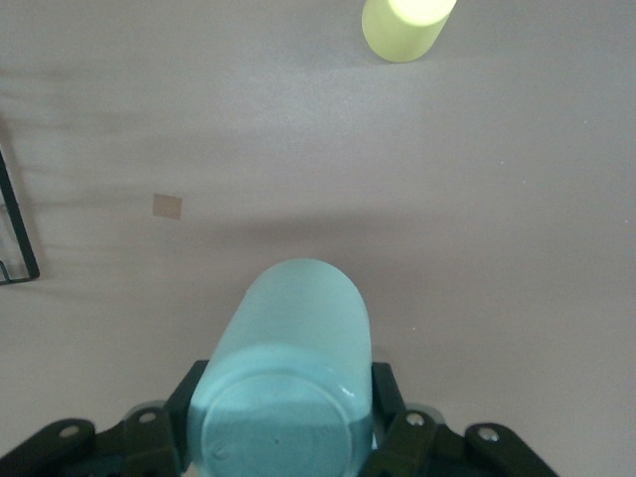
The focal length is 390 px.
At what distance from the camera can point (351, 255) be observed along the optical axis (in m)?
0.419

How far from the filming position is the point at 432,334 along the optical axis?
44.1 cm

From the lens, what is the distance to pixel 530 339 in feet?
1.455

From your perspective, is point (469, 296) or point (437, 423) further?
point (469, 296)

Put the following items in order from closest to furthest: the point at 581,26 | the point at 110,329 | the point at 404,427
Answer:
the point at 404,427 → the point at 581,26 → the point at 110,329

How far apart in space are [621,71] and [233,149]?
1.298ft

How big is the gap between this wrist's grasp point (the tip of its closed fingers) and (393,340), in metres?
0.300

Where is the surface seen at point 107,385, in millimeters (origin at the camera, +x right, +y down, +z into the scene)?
(-253, 172, 453)

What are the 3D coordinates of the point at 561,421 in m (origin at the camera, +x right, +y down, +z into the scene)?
(0.298, 0.224, 0.470)

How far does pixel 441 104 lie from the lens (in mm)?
385

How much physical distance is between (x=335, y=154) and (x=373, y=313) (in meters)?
0.181

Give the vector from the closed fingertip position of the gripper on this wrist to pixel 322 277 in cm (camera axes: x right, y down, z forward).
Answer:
(1.2, -4.3, 1.2)

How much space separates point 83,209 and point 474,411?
0.506m

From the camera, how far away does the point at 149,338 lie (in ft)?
1.443

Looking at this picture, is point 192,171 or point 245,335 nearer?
point 245,335

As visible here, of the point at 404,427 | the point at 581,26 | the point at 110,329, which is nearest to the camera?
the point at 404,427

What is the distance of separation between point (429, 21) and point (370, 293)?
267 mm

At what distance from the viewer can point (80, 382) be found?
452 mm

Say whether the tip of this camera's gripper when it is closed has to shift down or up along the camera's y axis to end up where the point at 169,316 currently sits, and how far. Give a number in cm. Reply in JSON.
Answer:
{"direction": "down", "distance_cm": 2.7}

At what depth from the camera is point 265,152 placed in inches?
15.53

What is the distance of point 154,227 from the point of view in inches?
16.17

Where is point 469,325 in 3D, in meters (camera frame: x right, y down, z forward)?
(0.171, 0.098, 0.439)

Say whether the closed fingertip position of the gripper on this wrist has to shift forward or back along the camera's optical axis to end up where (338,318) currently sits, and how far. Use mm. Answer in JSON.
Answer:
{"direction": "back", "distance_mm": 21}

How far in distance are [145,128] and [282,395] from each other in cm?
36.0

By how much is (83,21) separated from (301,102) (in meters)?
0.221

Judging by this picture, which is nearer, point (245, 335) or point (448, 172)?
point (245, 335)

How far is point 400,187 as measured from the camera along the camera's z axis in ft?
1.322
